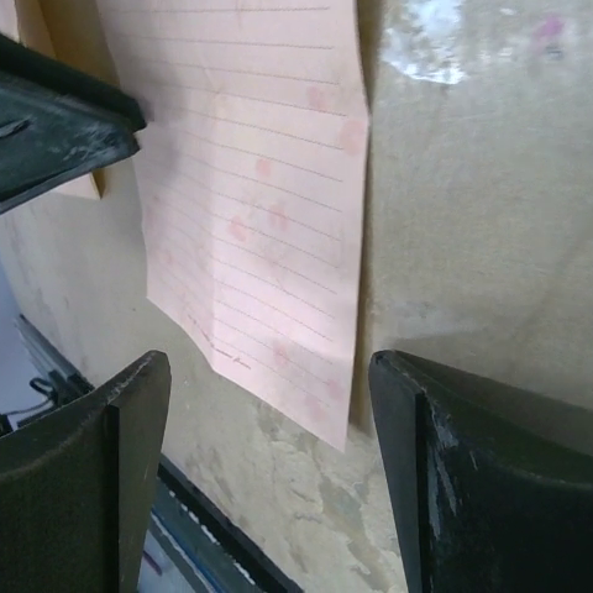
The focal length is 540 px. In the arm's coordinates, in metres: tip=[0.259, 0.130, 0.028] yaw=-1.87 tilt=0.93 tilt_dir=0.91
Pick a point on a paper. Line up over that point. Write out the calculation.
Paper: pixel (240, 73)
Spot straight below the gripper: (340, 362)
Offset right in the image ≈ -0.046 m
Offset up in the image ≈ 0.077 m
Image right, in the arm's axes = (cos(yaw), sin(yaw)) = (cos(-1.87), sin(-1.87)) = (-0.295, -0.956)
Image up, in the arm's axes = (-sin(yaw), cos(yaw)) = (0.956, -0.295)
Move = offset right × image right + offset up × image up = -0.046 × (-0.295, -0.956) + 0.077 × (0.956, -0.295) = (0.087, 0.021) m
Goal = tip + move = (0.259, 0.130) + (0.087, 0.021) = (0.346, 0.151) m
Length of the move = √(0.087² + 0.021²) = 0.089 m
Lined up before the move (within 0.02 m)? 0.089 ≥ 0.02, so no
